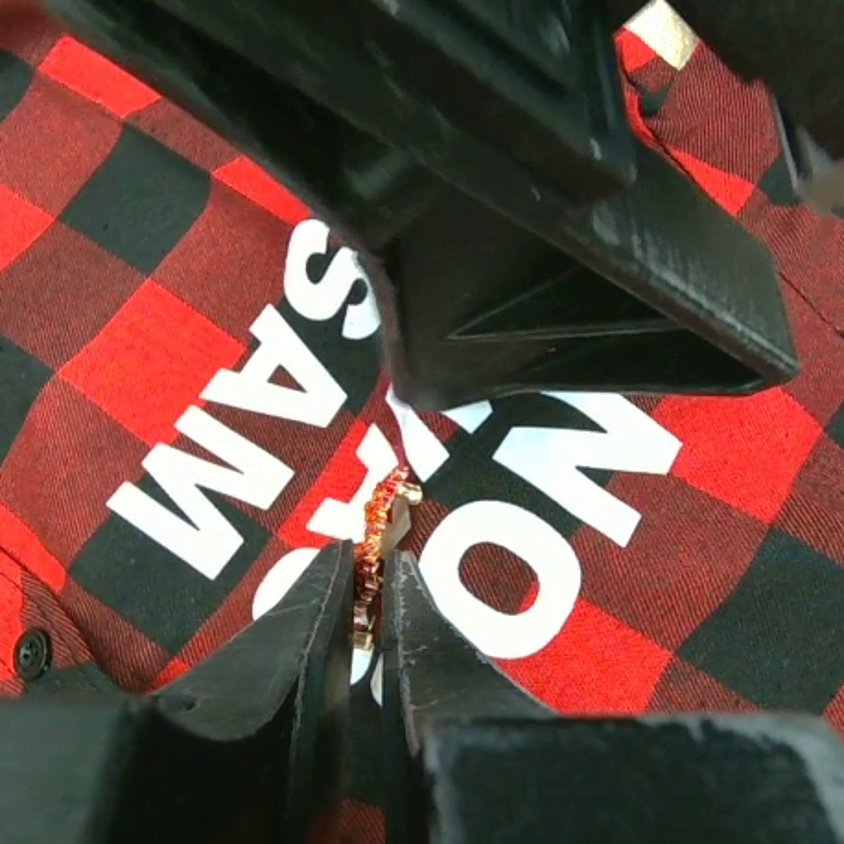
Prompt: Does the bunched-up red-and-black checked flannel shirt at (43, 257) lie closer than 10in to the tips of the claw? (yes/no)
Response: yes

